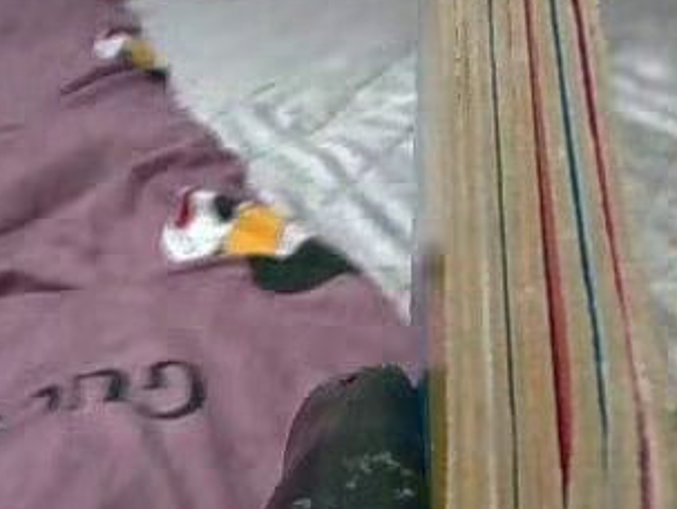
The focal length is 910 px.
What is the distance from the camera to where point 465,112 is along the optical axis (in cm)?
7.8

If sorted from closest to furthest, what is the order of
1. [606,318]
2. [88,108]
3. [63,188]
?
[606,318], [63,188], [88,108]

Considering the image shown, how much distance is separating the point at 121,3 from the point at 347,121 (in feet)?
1.833

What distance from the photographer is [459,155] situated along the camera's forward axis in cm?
7.4

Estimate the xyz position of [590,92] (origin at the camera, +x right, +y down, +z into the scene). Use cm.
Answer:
(2.2, -1.4, 7.9)

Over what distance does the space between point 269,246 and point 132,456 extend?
0.705 ft

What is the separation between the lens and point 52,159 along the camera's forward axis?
21.32 inches

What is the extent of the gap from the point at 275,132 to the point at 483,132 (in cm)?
62.4

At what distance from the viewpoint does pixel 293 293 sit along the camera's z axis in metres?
0.409

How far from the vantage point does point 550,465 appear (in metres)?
0.058

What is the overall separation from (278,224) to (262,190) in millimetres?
125

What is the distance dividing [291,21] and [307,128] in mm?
393

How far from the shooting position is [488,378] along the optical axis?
0.202ft

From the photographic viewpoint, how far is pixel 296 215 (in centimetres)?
54.4

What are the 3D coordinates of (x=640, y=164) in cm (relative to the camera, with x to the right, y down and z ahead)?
(17.8, -5.3, 53.8)

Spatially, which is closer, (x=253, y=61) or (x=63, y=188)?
(x=63, y=188)

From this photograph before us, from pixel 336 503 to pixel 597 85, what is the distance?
4.3cm

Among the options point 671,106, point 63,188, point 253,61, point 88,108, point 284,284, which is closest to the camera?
point 284,284

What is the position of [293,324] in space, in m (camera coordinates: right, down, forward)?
(-0.018, 0.030, 0.377)

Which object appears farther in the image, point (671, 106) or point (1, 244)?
point (671, 106)

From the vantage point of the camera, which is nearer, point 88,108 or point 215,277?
point 215,277

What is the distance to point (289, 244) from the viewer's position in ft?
1.486

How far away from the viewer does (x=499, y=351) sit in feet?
0.206
